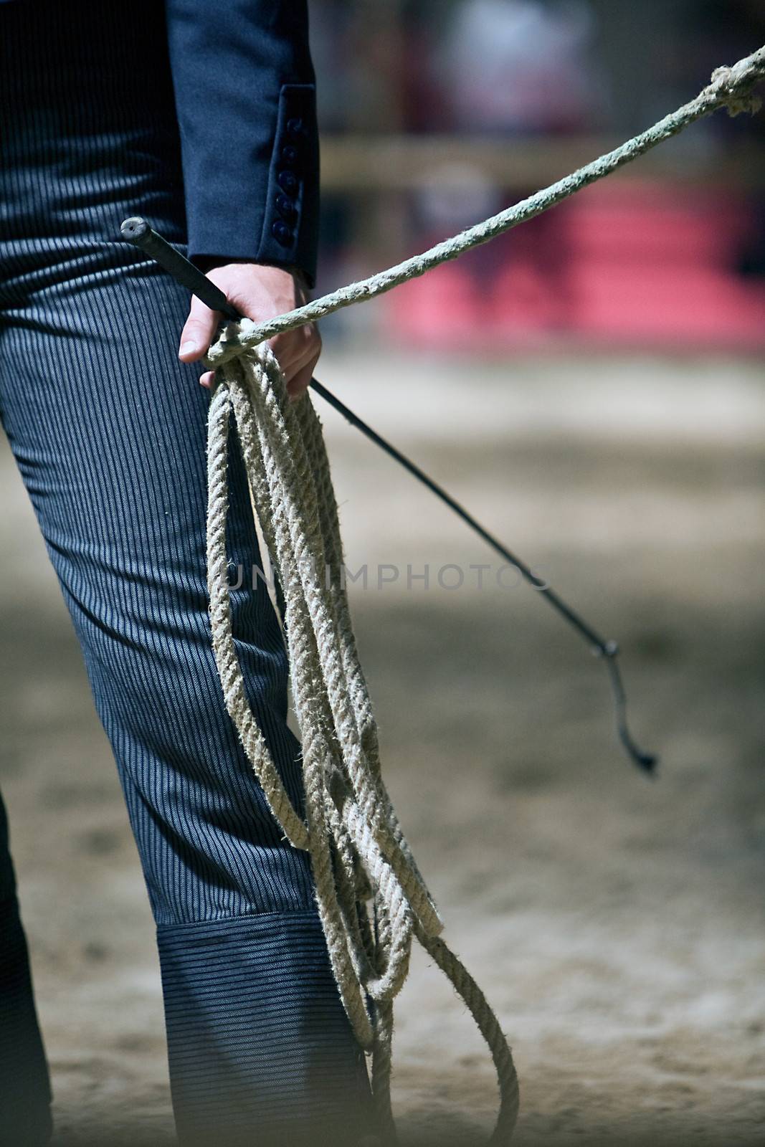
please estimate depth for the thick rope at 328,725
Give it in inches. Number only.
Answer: 54.4
